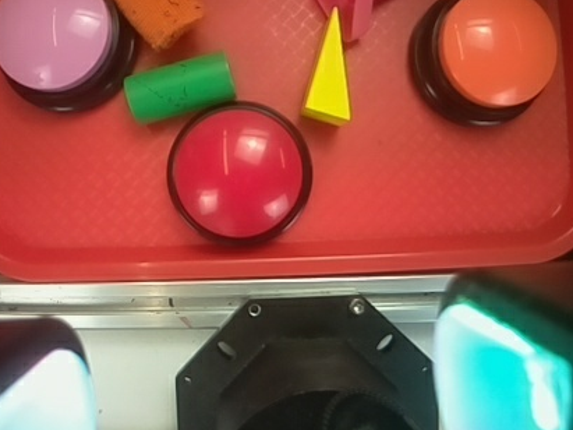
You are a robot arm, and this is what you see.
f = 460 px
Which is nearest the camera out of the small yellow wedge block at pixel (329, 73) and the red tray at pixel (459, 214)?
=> The small yellow wedge block
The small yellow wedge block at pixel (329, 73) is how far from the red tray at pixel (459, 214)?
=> 12.1cm
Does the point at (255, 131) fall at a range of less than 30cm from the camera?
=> Yes
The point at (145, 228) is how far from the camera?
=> 28.1cm
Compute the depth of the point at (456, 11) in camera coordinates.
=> 25.6cm
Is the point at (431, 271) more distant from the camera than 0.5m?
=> No
